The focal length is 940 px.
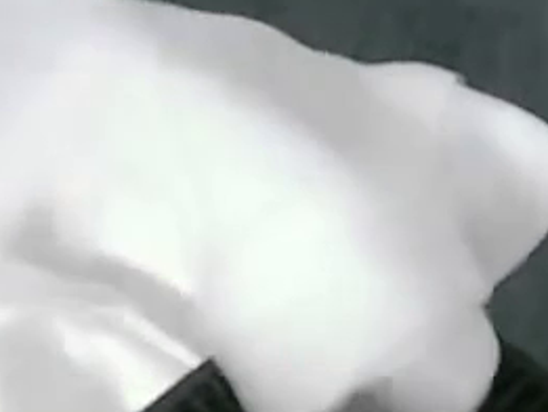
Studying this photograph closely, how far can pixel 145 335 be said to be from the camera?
147mm

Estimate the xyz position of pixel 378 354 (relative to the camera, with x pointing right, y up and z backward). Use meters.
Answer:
(0.012, -0.018, -0.114)

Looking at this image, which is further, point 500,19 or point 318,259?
point 500,19

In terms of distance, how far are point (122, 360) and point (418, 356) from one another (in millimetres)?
52

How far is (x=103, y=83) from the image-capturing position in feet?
0.46

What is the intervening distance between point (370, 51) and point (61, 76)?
55 mm

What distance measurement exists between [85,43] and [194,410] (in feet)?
0.20

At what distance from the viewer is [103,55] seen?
141 millimetres

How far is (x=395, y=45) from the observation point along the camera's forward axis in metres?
0.17

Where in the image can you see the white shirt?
[175,236]

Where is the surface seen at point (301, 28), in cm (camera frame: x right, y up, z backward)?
(0.5, 3.2, -17.3)

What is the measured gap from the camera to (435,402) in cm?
11.4

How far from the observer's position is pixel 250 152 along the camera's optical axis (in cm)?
12.4

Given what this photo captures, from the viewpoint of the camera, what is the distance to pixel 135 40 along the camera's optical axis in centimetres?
13.7

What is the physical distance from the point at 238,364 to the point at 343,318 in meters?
0.01

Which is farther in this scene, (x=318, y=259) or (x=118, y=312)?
(x=118, y=312)

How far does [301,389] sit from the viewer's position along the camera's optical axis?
0.11 m
